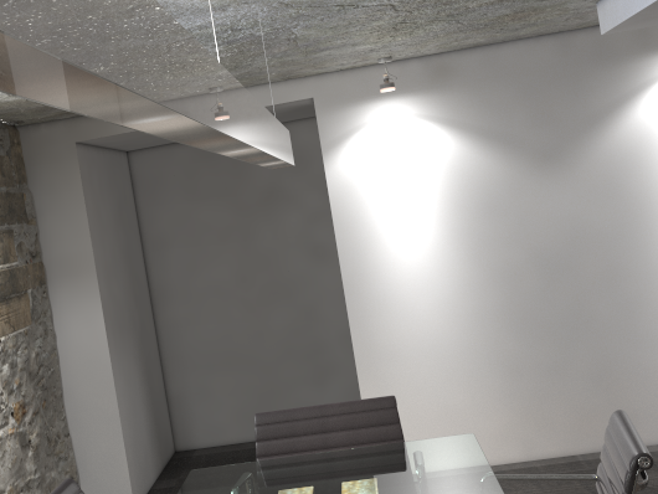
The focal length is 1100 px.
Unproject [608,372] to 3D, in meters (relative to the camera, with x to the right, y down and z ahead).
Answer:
(1.42, 0.64, 5.80)

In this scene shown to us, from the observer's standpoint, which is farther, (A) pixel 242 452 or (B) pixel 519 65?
(A) pixel 242 452

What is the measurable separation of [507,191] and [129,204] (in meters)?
2.51

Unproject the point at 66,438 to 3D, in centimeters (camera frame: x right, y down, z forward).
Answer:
(-139, 102, 576)

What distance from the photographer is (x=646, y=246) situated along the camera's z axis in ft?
18.9

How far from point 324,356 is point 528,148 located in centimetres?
216

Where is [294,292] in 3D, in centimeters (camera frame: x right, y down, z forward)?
(-22, 29, 718)

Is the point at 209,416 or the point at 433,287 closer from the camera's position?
the point at 433,287

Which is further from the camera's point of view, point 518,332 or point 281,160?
point 518,332

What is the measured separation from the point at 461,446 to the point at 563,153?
2.72 meters

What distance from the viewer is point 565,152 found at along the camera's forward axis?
5744mm

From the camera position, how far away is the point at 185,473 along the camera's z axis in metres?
6.60

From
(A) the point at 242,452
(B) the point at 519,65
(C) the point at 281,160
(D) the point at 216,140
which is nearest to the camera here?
(D) the point at 216,140

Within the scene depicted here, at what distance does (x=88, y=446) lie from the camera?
5.87m

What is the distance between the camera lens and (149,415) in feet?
21.7

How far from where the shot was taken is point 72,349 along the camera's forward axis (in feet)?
19.2

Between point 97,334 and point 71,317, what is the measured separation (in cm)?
17

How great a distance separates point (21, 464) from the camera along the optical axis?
495 cm

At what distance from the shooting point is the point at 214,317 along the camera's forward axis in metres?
7.20

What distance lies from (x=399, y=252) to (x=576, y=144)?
3.44ft

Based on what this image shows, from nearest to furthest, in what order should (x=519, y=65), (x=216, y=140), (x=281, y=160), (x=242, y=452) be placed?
(x=216, y=140)
(x=281, y=160)
(x=519, y=65)
(x=242, y=452)

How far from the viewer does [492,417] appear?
5820 mm

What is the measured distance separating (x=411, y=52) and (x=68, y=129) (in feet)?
6.06
